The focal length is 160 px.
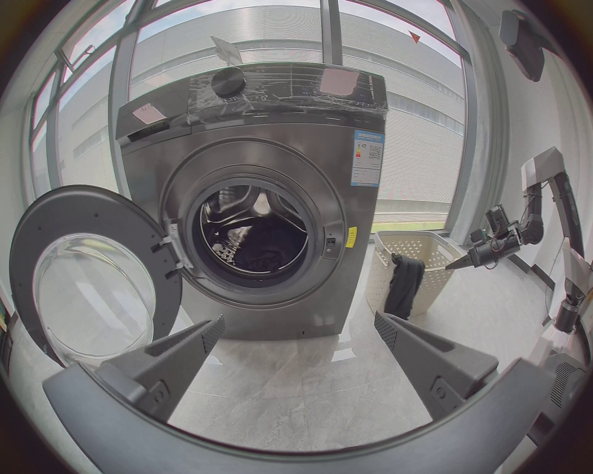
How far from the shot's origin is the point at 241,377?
0.44 meters

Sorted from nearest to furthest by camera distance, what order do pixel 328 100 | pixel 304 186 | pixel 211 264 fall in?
pixel 328 100, pixel 304 186, pixel 211 264

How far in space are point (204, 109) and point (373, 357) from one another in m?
0.89

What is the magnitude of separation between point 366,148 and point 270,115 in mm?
189

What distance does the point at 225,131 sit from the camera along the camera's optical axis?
24.2 centimetres

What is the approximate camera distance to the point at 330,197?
1.060 feet

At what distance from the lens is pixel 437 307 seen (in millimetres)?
650

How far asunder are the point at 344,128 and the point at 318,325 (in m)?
0.59

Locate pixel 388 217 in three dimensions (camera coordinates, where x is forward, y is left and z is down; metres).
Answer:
(1.266, -0.792, -0.164)

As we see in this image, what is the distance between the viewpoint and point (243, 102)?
0.21m

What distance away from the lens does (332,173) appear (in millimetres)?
295

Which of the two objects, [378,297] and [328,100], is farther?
[378,297]

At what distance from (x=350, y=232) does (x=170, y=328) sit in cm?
53.7

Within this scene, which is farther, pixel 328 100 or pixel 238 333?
pixel 238 333

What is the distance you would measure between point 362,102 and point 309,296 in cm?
48.5

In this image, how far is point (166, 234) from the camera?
0.32 metres

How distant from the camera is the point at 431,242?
67.7 cm

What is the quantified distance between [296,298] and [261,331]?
224mm

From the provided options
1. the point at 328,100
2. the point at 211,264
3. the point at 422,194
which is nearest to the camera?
the point at 328,100

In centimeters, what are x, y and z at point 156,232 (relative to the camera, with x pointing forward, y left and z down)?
(28.0, 30.5, -1.0)

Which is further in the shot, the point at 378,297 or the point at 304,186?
the point at 378,297

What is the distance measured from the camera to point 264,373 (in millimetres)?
464

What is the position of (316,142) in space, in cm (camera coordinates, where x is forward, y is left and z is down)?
(26.5, -3.6, -17.1)
